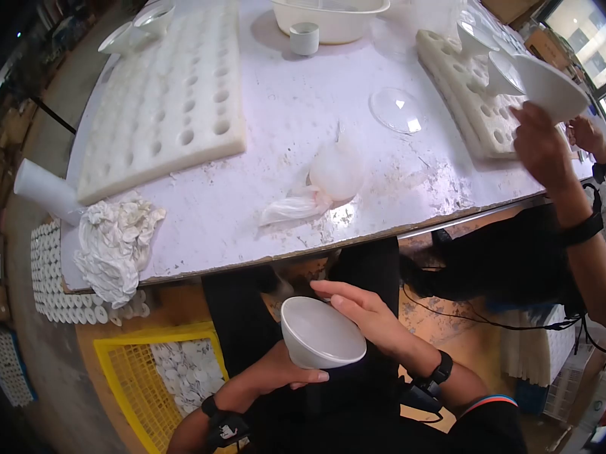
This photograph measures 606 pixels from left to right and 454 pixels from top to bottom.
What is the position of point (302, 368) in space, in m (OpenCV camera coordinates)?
(-0.003, 0.181, 0.258)

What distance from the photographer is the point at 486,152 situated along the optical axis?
12.67 inches

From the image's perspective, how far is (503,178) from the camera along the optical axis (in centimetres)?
36.2

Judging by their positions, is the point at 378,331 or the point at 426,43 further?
the point at 426,43

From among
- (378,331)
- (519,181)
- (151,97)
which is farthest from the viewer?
(519,181)

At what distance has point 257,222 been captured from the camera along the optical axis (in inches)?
12.85

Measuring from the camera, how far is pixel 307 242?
0.324 meters

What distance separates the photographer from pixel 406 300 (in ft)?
3.383

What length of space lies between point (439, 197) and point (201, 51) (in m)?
0.558

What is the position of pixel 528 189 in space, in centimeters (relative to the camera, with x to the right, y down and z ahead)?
(54.7, -9.2, 36.0)

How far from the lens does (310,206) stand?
0.308 metres

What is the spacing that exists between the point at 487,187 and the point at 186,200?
55.4 centimetres

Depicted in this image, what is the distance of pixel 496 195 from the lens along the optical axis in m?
0.352

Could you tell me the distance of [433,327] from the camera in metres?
1.018

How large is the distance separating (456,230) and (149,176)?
4.563ft

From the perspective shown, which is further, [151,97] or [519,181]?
[519,181]

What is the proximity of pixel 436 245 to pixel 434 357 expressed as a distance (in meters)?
1.016

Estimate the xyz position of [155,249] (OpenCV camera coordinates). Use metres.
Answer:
(-0.236, 0.035, 0.316)

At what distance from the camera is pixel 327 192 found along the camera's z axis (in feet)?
1.016

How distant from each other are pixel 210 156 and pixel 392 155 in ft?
0.949

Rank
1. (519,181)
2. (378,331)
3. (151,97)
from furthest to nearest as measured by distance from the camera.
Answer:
1. (519,181)
2. (151,97)
3. (378,331)

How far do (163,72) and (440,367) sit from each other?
702mm
